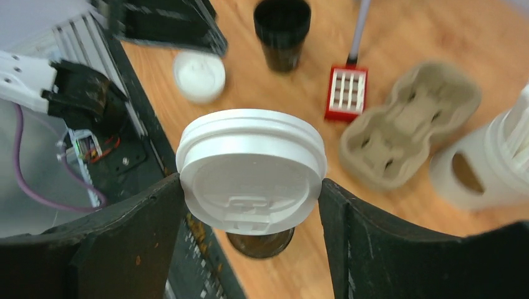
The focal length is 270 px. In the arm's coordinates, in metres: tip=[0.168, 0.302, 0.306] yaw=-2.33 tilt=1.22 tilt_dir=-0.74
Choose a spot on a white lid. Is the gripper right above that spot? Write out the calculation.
White lid: pixel (252, 160)
Where the gripper would land: (251, 180)
Gap right in the picture ≈ 0.005 m
Gap up in the picture ≈ 0.001 m
Picture right, in the arm's axes = (cos(yaw), sin(yaw)) = (cos(-2.33), sin(-2.33)) = (-0.688, -0.725)
Picture up, in the arm's axes = (-sin(yaw), cos(yaw)) = (0.725, -0.688)
Move = gap right × picture right + gap up × picture up = 0.005 × (-0.688, -0.725) + 0.001 × (0.725, -0.688) = (-0.003, -0.004) m
Goal = tip + move = (0.168, 0.302) + (-0.003, -0.004) = (0.165, 0.298) m
Distance to move = √((-0.003)² + (-0.004)²) = 0.005 m
Lined up (within 0.02 m)? 0.005 < 0.02, so yes
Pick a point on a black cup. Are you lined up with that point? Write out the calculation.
Black cup: pixel (281, 15)
Where the gripper would land: (251, 180)
Gap right in the picture ≈ 0.023 m
Gap up in the picture ≈ 0.332 m
Picture right, in the arm's axes = (cos(yaw), sin(yaw)) = (cos(-2.33), sin(-2.33)) = (-0.688, -0.725)
Picture up, in the arm's axes = (-sin(yaw), cos(yaw)) = (0.725, -0.688)
Move = gap right × picture right + gap up × picture up = 0.023 × (-0.688, -0.725) + 0.332 × (0.725, -0.688) = (0.225, -0.245) m
Goal = tip + move = (0.168, 0.302) + (0.225, -0.245) = (0.393, 0.057) m
Distance to move = √(0.225² + (-0.245)²) = 0.333 m
Lined up (within 0.02 m)? 0.333 ≥ 0.02, so no
